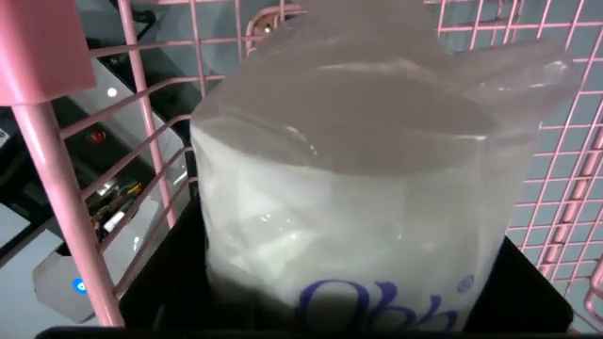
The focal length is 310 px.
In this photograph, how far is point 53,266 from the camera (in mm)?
701

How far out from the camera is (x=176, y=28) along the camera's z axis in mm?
685

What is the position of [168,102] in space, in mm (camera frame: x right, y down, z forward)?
(-300, -153, 696)

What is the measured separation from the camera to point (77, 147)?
0.611 meters

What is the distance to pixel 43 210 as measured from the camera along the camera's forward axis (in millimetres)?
613

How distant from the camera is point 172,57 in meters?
0.719

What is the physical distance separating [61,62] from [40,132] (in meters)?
0.022

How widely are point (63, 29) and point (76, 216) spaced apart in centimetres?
5.9

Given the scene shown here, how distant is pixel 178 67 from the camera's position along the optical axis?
73.0cm

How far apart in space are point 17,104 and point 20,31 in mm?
19

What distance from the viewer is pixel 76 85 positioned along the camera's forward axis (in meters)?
0.100

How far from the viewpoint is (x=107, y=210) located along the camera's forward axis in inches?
29.78

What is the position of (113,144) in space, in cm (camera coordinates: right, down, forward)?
(-36.8, -5.0, 60.3)

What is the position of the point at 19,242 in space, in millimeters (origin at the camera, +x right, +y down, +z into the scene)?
(-521, 134, 568)

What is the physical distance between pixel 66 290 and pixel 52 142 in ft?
2.718

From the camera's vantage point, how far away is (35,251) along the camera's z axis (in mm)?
835
